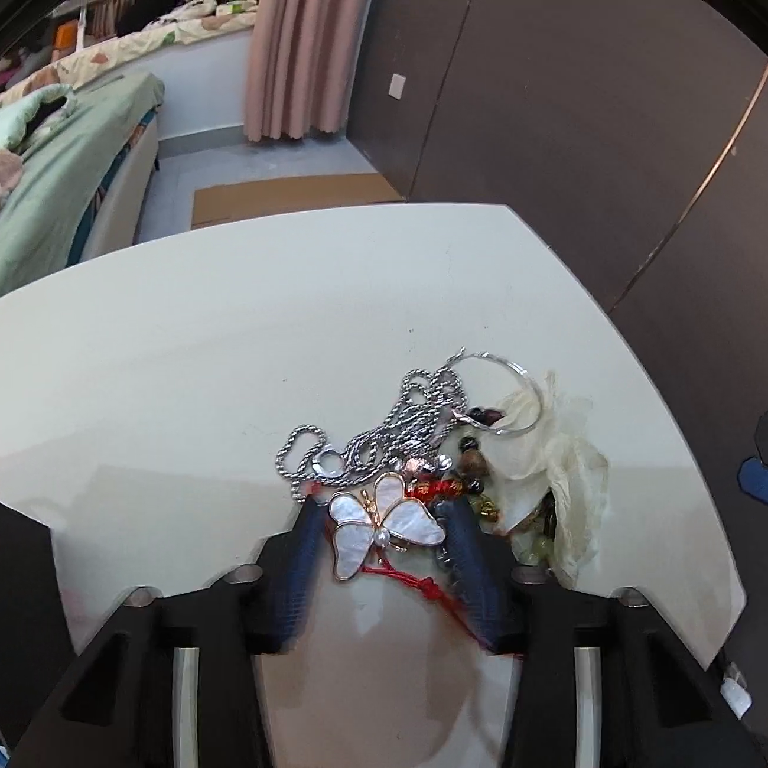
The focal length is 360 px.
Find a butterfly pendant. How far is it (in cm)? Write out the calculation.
Pixel: (367, 523)
Edge pixels: (332, 539), (423, 504)
Size in pixels = √((423 − 332)² + (539 − 504)²) = 97 px
Actual size ≈ 3.4 cm
Distance = focal length × actual size / size in pixels = 360 × 3.4 / 97 = 12.6 cm
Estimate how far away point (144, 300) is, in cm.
15.5
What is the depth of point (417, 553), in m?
0.124
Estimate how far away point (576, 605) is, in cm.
6.3
